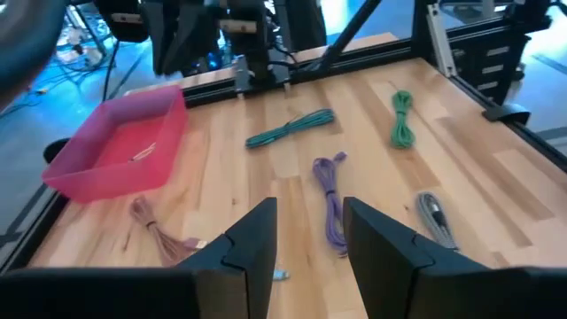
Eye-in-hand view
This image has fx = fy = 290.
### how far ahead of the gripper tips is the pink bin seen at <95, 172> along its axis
approx. 0.307 meters

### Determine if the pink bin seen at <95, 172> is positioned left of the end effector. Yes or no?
yes

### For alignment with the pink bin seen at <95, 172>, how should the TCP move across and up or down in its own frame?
left 0.302 meters, down 0.107 meters

